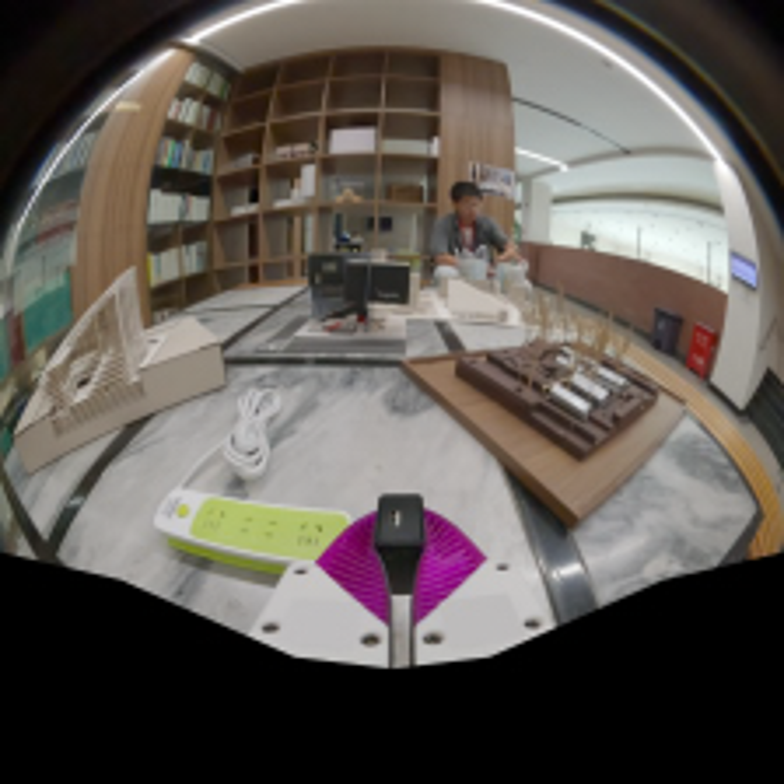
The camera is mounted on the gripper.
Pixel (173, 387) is 3.4 centimeters above the table.
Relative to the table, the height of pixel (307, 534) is 2.9 centimeters.
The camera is 24.4 centimeters above the table.
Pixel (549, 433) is 1.6 centimeters above the table.
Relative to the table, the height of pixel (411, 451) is 0.0 centimeters.
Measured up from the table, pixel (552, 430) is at 2.2 centimeters.
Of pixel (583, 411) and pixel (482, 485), pixel (583, 411) is higher.
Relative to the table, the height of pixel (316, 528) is 2.9 centimeters.
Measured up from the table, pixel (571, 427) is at 2.8 centimeters.
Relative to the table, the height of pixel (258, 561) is 2.1 centimeters.
